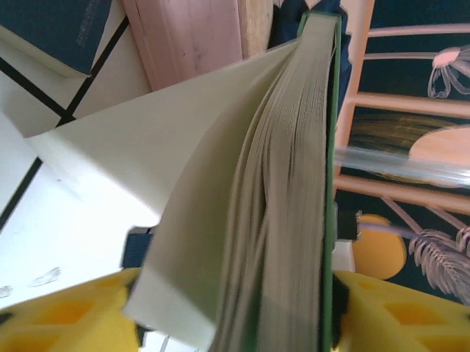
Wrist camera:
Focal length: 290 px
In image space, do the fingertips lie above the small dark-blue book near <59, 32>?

Nope.

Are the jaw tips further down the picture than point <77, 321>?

Nope.

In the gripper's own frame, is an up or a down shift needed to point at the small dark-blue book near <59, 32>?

Move the gripper up.

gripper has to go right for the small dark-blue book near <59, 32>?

nope

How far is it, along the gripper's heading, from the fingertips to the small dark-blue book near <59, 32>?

Around 0.055 m to go.

